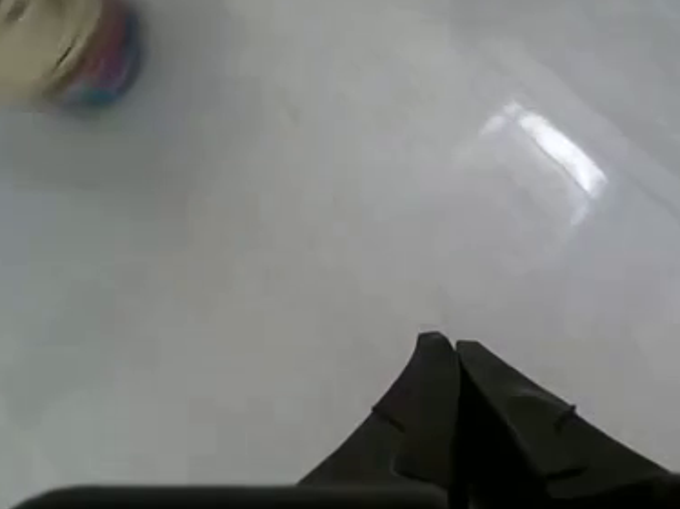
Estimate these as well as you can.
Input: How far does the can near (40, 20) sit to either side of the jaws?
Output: Left by 18.4cm
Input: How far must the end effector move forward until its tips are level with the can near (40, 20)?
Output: 20.7cm
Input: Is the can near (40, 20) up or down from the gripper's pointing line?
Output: Up
